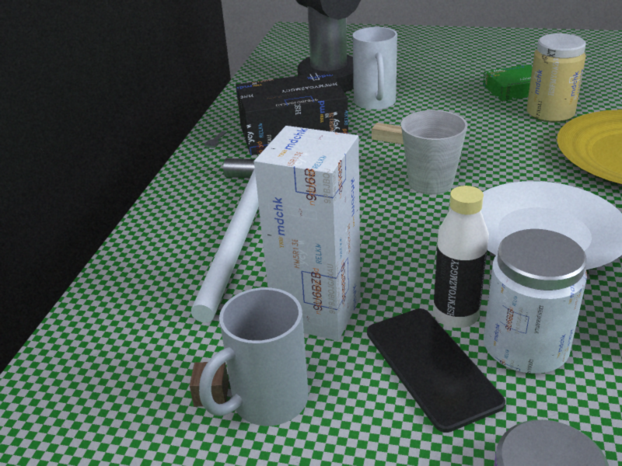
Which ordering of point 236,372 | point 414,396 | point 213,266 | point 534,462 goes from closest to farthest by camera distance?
1. point 534,462
2. point 236,372
3. point 414,396
4. point 213,266

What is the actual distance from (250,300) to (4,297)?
0.43 meters

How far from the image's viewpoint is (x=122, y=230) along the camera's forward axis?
892mm

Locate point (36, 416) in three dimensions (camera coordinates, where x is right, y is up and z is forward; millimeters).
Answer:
(-254, -170, 647)

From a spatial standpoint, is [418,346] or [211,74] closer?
[418,346]

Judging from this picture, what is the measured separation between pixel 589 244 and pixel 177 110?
841 mm

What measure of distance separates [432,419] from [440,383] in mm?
42

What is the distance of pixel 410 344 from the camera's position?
688mm

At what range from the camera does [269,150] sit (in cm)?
63.2

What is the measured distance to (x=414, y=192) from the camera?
932mm

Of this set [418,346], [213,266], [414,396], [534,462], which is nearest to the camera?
[534,462]

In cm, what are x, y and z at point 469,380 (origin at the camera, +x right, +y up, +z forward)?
(14.6, -13.7, 64.6)

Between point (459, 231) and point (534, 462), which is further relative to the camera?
point (459, 231)

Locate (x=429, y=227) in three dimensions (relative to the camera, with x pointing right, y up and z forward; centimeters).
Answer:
(14.6, 0.7, 86.4)

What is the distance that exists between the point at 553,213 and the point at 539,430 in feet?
1.23

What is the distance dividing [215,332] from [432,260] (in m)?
0.26

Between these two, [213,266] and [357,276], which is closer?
[357,276]

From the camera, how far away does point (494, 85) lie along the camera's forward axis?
1.16 metres

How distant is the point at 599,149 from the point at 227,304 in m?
0.64

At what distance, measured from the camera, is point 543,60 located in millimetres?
1027

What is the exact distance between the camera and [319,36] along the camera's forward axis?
1.17 meters

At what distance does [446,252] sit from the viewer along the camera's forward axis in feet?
2.20

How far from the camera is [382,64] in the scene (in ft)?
3.51
